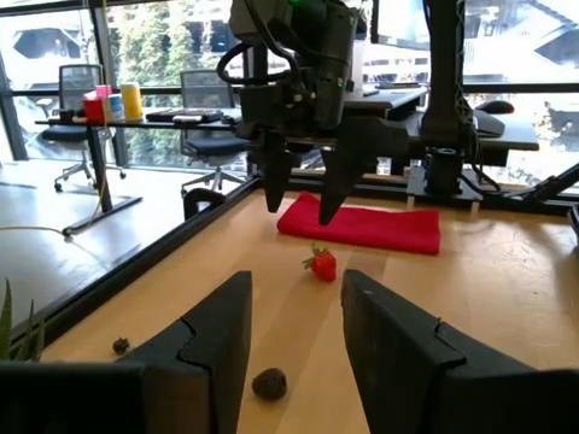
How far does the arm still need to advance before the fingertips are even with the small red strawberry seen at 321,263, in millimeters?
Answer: Approximately 340 mm.
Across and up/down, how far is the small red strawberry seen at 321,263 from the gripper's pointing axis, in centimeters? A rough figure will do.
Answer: It's 6 cm right and 16 cm down in the gripper's frame.
